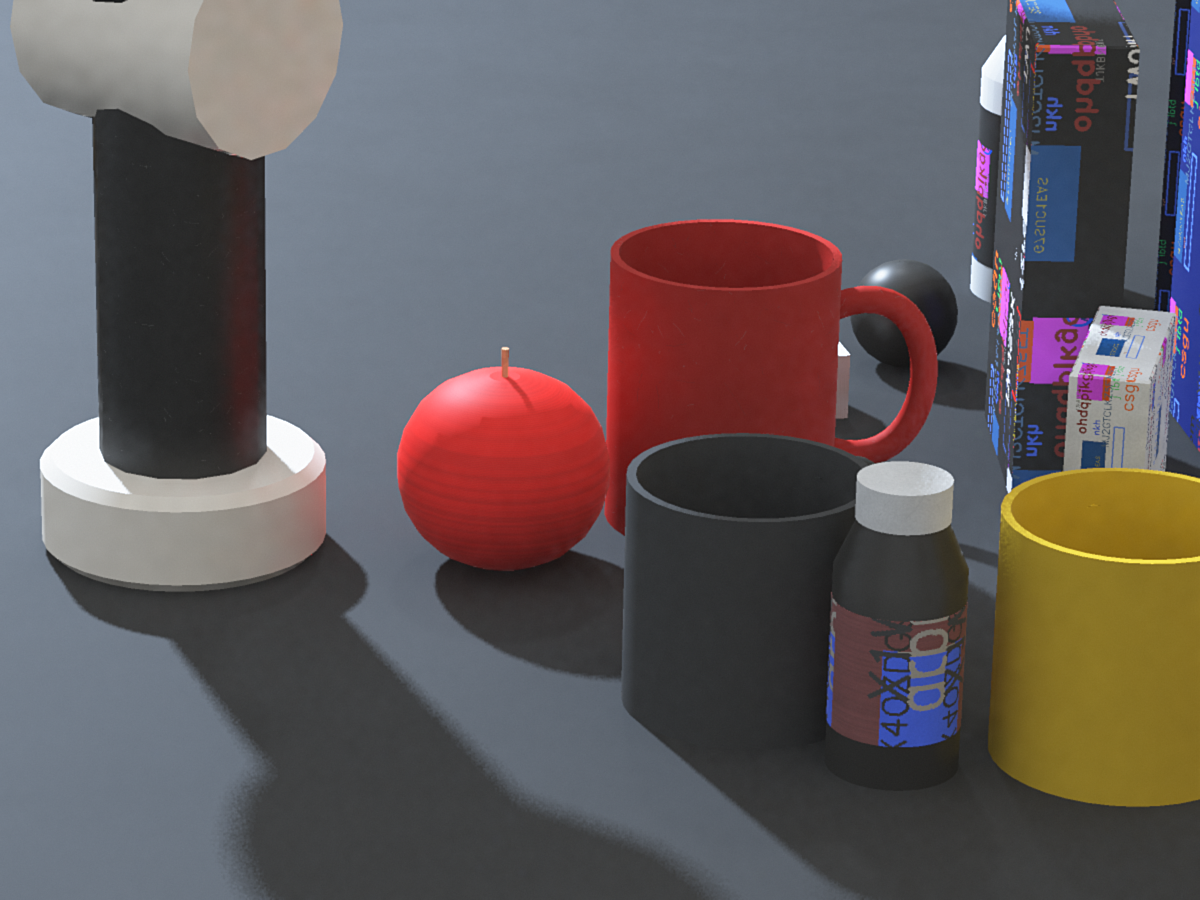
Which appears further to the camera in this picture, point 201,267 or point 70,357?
point 70,357

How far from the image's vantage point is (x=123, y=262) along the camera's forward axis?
146.6 centimetres

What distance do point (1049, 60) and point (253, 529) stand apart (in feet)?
1.073

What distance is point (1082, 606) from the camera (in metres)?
1.317

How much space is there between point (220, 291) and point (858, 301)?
231 millimetres

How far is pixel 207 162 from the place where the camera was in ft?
4.760

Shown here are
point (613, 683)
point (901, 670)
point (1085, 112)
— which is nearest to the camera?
point (901, 670)

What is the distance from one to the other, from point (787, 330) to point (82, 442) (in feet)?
0.829

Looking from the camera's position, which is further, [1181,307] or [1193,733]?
[1181,307]

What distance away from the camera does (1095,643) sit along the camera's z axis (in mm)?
1319

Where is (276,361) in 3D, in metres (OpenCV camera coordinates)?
(-0.129, -0.035, 1.711)

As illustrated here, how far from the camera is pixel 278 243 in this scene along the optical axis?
6.086ft

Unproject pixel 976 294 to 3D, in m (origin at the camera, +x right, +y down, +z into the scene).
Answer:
(0.159, -0.065, 1.807)

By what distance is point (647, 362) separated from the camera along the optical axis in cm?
151.1

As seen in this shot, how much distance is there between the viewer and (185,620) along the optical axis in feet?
4.790

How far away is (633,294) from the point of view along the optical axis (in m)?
1.508

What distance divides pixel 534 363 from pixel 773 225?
0.184 meters
